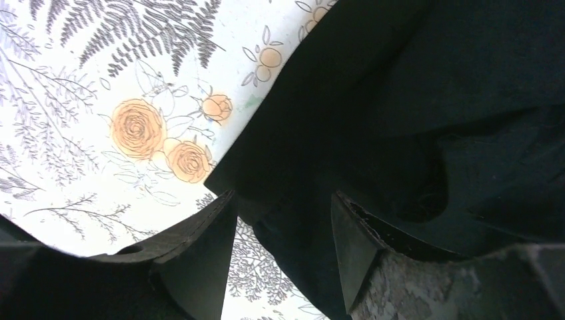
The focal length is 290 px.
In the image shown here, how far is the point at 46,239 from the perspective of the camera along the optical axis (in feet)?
0.686

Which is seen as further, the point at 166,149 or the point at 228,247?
the point at 166,149

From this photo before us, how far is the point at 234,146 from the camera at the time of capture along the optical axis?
177 millimetres

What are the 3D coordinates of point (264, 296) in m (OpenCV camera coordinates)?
(-0.014, 0.088, 0.190)

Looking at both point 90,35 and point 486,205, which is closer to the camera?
point 486,205

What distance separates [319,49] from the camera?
155 mm

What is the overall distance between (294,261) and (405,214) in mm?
72

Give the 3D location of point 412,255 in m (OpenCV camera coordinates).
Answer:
(0.030, 0.022, 0.068)

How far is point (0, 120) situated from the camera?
20.1 cm

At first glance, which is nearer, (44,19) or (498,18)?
(498,18)

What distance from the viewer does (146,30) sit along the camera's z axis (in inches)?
6.97

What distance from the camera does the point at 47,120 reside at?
0.642ft

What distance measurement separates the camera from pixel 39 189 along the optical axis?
0.204 metres

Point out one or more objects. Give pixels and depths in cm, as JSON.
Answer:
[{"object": "dark cloth", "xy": [400, 120], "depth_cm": 15.1}]

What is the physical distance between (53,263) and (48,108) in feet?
0.696

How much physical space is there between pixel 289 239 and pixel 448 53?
0.131 meters

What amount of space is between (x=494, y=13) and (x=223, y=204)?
0.481ft

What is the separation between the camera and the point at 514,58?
0.426 feet
